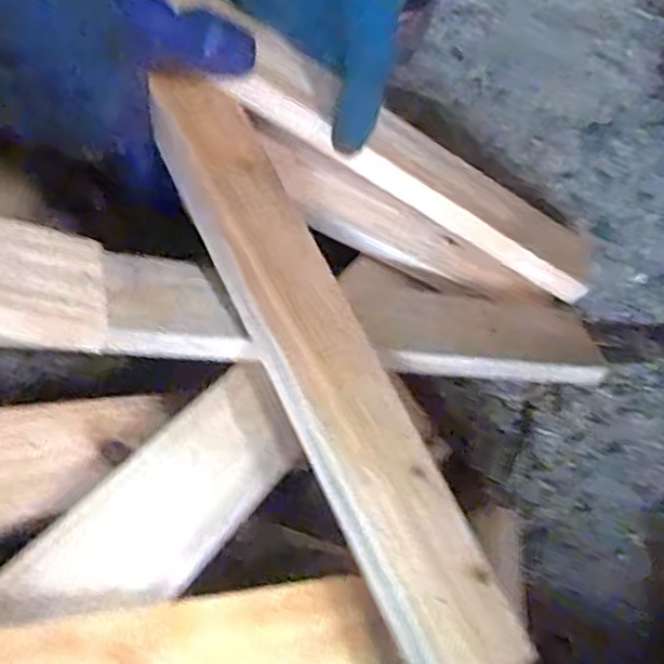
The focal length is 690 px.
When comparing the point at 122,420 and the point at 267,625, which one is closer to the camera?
the point at 267,625

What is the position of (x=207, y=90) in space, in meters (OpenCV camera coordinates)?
(-0.065, -0.124, 0.373)

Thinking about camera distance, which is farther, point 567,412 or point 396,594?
point 567,412

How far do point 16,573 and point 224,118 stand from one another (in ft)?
0.813

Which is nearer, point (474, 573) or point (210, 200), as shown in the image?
point (474, 573)

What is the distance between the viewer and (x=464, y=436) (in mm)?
443

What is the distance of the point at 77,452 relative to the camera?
0.300 metres

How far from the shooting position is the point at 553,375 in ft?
1.395

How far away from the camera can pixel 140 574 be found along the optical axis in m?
0.260

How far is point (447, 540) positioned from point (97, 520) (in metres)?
0.146

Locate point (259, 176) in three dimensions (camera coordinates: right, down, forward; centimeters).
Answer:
(-3.8, -7.9, 36.7)

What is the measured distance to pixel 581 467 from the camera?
44.6 centimetres

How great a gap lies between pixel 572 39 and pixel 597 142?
11.1cm

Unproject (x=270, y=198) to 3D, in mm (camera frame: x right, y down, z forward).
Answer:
(-31, -67, 362)

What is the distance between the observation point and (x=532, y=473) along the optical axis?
0.439 meters

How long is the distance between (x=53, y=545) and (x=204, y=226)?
16.9cm

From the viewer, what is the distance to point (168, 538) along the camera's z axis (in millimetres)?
274

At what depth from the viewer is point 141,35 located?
13.22 inches

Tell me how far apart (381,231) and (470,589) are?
0.776ft

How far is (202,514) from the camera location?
288 millimetres

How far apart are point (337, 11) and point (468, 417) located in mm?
251

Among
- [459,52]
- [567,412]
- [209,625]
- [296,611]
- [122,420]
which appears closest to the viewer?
[209,625]

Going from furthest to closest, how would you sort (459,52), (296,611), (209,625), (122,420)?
(459,52), (122,420), (296,611), (209,625)
